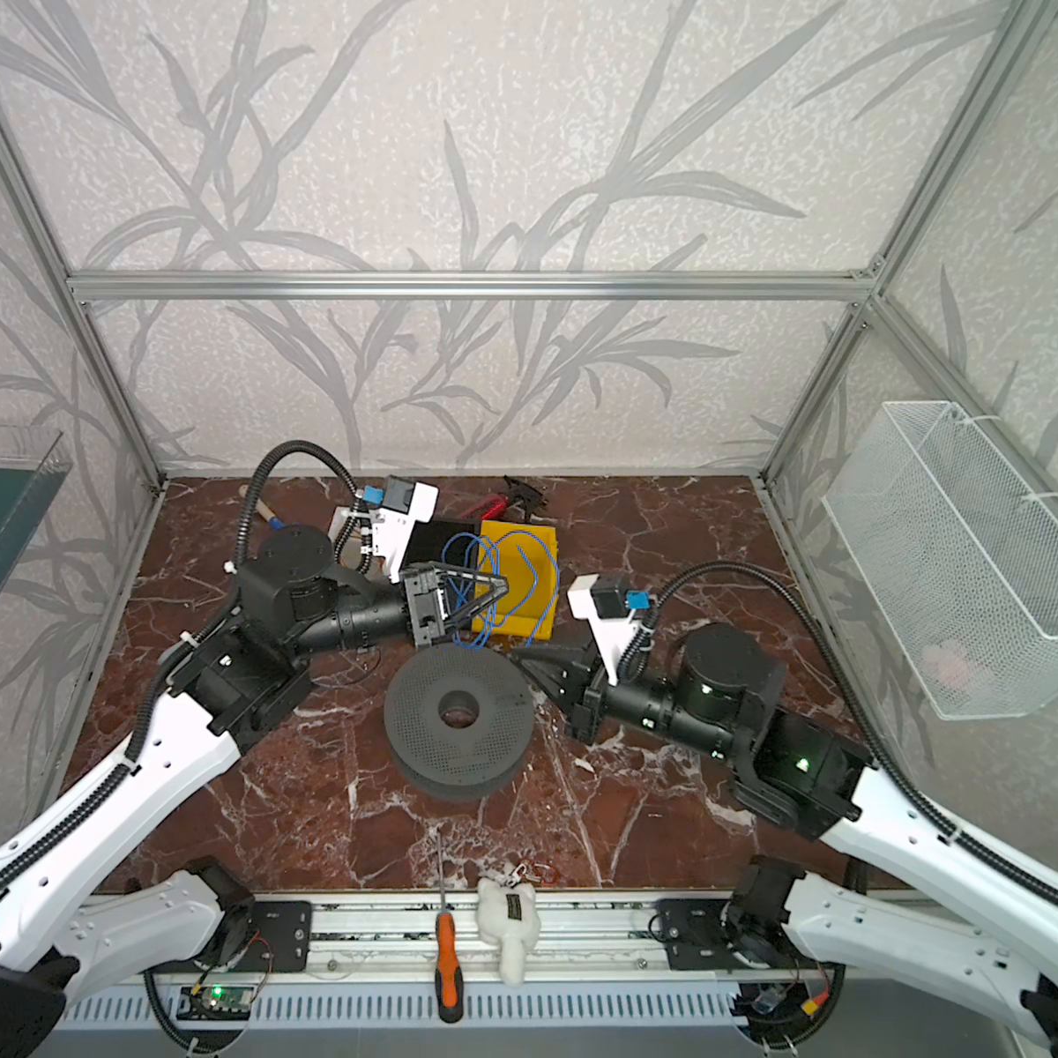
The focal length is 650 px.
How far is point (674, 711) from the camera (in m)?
0.547
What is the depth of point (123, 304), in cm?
100.9
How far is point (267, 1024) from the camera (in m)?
0.705
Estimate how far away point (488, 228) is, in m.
0.927
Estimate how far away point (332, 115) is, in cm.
81.4
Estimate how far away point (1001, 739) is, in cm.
78.4
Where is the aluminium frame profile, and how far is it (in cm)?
(85, 287), 95.7 cm
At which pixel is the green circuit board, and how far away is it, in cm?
(214, 1002), 72.1 cm
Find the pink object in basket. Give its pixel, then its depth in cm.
(942, 660), 74.9 cm
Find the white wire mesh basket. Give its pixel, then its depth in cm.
(1001, 599), 63.3 cm
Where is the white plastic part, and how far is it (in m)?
(508, 914), 0.735 m
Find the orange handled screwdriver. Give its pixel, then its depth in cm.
(449, 980), 69.9 cm
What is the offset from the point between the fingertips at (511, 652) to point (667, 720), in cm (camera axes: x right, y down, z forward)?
12.5, 4.3, -8.1
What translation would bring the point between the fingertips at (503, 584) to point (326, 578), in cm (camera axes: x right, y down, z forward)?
-14.6, -1.3, -10.0
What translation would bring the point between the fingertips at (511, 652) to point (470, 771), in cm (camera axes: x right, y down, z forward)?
-3.1, 18.3, 17.5
